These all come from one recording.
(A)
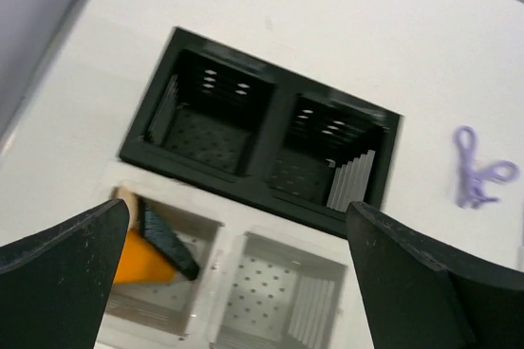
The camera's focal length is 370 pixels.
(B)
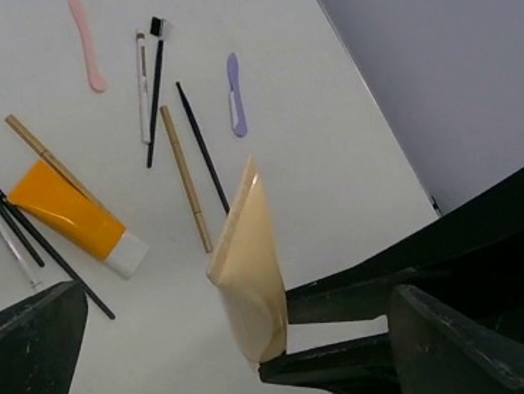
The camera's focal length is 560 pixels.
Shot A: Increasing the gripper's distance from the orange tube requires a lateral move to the right.
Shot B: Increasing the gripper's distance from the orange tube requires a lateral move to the right.
